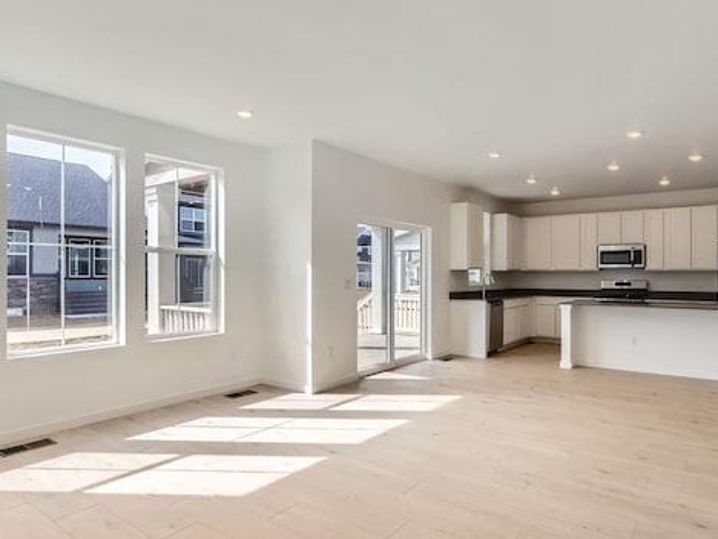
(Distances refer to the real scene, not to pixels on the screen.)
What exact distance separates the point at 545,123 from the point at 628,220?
14.6 ft

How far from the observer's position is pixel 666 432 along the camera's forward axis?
12.3 feet

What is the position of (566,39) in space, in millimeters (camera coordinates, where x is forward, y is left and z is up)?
(2817, -1220, 1345)

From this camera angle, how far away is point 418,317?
23.8ft

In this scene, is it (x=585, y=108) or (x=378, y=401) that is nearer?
(x=585, y=108)

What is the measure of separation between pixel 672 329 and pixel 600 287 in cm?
269

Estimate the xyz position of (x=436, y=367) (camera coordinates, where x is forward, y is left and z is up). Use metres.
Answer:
(6.41, -1.04, -1.31)

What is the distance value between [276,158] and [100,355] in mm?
2632

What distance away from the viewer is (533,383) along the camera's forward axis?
215 inches

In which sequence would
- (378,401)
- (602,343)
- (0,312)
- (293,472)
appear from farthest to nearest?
(602,343)
(378,401)
(0,312)
(293,472)

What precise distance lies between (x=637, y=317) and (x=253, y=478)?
205 inches

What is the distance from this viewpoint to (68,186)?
4167 millimetres

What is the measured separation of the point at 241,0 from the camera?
2497 millimetres

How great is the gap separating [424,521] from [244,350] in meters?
3.35

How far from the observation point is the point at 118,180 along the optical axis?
445 centimetres

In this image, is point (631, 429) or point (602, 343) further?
point (602, 343)

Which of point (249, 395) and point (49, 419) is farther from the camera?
point (249, 395)

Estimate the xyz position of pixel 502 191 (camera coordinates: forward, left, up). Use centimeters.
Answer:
(799, -239, 129)

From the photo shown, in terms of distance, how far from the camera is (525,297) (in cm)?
848

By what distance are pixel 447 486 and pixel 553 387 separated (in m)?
2.87

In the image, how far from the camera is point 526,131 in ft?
15.3

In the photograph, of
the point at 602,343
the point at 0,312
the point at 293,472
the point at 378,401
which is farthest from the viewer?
the point at 602,343

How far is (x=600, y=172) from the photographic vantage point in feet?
21.0
